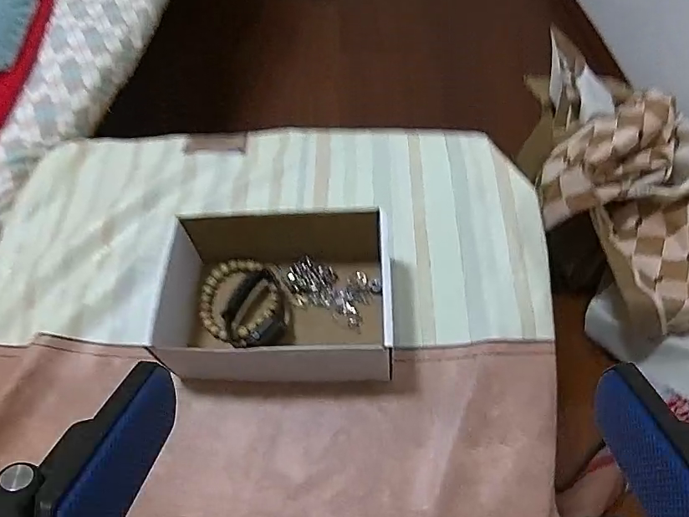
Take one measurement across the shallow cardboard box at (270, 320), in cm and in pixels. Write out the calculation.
Real size ≈ 13.7 cm
Edge pixels: (270, 214), (270, 381)
Apparent size = 381 − 214 = 167 px
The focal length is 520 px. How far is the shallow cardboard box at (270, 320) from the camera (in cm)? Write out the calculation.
Depth = focal length × real size ÷ apparent size = 520 × 13.7 ÷ 167 = 42.7 cm
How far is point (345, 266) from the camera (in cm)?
46.1
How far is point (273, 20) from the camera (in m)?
1.533
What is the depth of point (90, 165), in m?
0.547
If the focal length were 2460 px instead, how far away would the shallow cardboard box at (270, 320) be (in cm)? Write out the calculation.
Depth = focal length × real size ÷ apparent size = 2460 × 13.7 ÷ 167 = 201.8 cm
